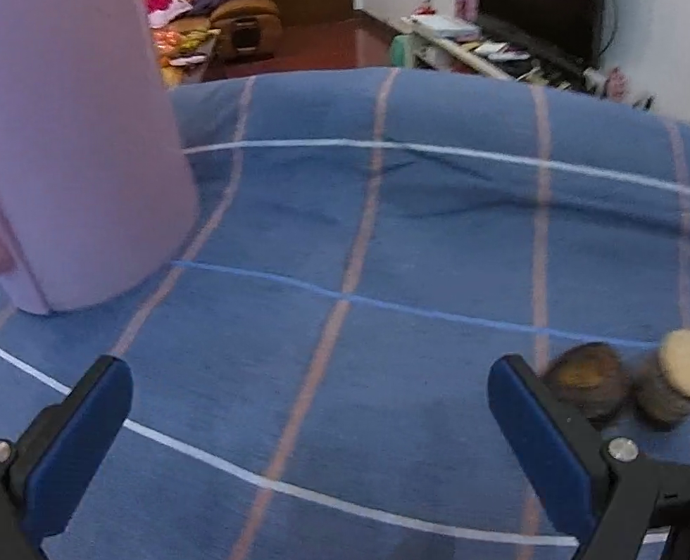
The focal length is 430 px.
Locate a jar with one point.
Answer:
(676, 380)

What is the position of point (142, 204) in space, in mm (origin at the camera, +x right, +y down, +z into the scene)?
(-99, -36, 193)

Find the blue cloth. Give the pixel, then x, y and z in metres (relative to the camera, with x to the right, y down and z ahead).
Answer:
(391, 213), at (0.024, -0.034, 0.221)

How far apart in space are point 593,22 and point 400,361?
1.46m

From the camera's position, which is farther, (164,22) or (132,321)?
(164,22)

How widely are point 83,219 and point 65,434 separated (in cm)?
13.2

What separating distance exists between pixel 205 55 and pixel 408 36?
42.74 inches

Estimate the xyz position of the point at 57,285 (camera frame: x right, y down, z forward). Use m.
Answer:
(-0.141, 0.006, 0.179)

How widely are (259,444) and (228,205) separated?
0.490 ft

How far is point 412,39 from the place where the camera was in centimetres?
197.1

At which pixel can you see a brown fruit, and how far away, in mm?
(585, 377), 136 mm

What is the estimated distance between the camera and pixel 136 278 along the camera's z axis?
0.20 meters

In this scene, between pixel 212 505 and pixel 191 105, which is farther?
pixel 191 105

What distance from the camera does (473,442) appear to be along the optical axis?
145mm

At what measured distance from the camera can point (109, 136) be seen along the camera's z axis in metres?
0.16

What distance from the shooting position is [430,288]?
0.20 meters

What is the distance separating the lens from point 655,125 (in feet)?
0.64

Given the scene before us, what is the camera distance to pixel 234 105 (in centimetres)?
25.5

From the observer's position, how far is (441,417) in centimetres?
15.3
